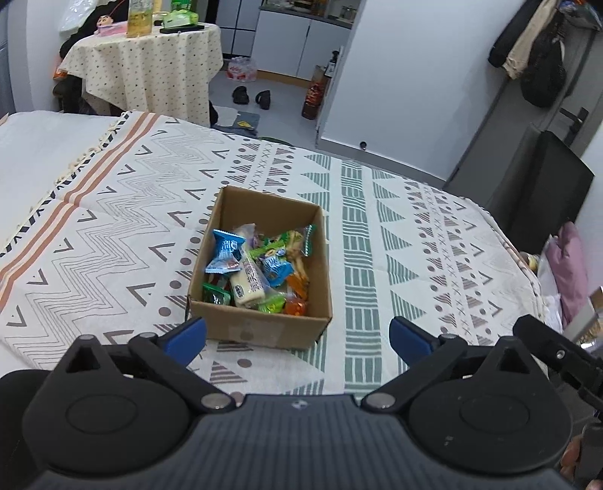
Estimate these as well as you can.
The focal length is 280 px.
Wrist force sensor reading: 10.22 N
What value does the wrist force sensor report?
The wrist force sensor reports 10.22 N.
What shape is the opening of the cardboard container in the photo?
The opening of the cardboard container is roughly rectangular.
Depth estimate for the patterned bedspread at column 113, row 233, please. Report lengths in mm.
399
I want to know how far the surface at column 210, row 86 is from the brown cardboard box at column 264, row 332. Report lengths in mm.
2331
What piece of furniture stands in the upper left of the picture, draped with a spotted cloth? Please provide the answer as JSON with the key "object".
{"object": "table"}
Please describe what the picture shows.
The picture shows a black gripper with blue pads in front of an open cardboard box of small packaged items, which rests on a patterned bedspread in a room with a cloth-covered table and cabinets in the background.
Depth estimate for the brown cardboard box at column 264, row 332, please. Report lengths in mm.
293
